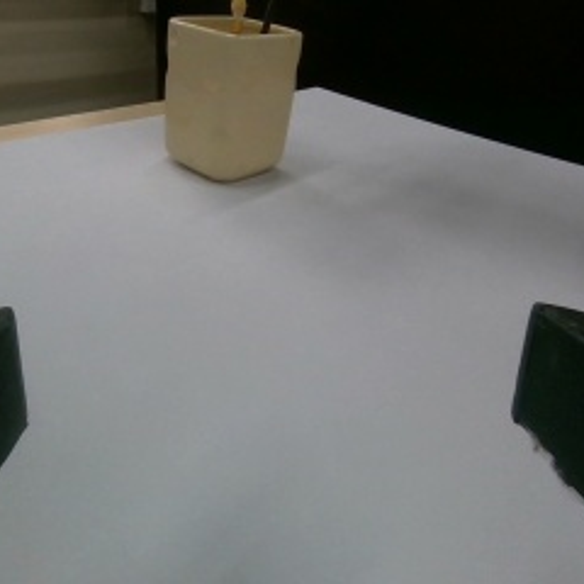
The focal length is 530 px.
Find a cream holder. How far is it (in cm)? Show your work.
Location: (232, 96)
Edges: (164, 91), (293, 91)
Size in pixels = 293 - 164 = 129 px
Physical size ≈ 10.0 cm
Distance from the camera = focal length · physical size / size in pixels = 530 · 10.0 / 129 = 41.1 cm
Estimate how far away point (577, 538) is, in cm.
18.6
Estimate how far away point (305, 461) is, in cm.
20.3
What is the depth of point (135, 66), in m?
1.803
